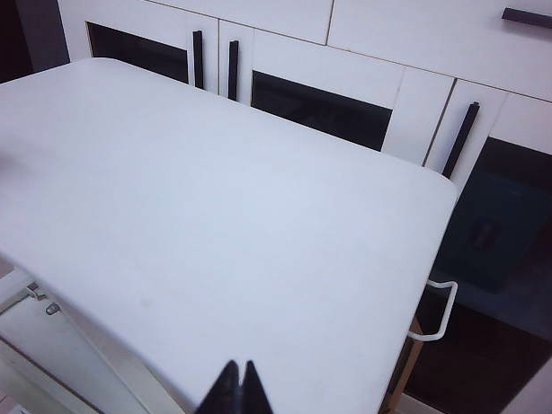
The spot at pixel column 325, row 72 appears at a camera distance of 26.1 inches.
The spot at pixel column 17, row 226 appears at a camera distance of 16.8 inches.
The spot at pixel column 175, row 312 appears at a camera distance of 14.3 inches.
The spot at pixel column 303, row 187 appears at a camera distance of 21.1 inches.
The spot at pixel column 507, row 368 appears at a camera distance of 32.5 inches.
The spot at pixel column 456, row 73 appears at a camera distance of 22.5 inches.
